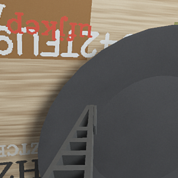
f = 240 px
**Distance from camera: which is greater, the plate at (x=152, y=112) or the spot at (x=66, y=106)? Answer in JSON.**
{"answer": "plate at (x=152, y=112)"}

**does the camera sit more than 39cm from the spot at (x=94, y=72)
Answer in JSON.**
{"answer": false}

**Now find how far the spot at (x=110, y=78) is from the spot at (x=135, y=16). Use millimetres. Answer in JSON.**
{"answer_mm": 62}

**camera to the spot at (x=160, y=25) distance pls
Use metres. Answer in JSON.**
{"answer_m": 0.238}

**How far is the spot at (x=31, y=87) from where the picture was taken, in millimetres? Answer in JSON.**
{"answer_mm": 233}

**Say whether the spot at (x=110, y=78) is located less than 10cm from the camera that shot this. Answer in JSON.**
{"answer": false}

